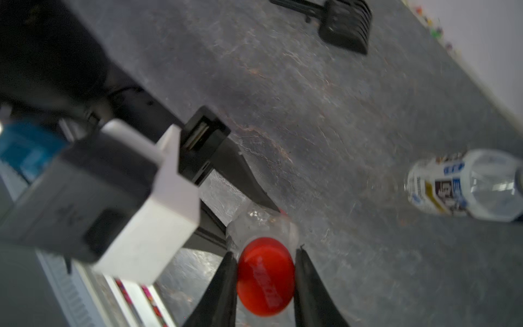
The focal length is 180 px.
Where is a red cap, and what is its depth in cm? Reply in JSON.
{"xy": [265, 266], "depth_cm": 8.7}
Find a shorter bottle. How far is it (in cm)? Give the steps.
Position in the image: (469, 183)
Endpoints: (462, 215), (469, 150)
Apparent size = sqrt((469 - 462)**2 + (215 - 150)**2) = 65 px
Actual size ~ 6.1 cm
Distance = focal length * actual size / apparent size = 180 * 6.1 / 65 = 16.9 cm
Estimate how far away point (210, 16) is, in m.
0.386
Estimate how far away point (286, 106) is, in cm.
35.7
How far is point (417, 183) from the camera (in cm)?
22.2
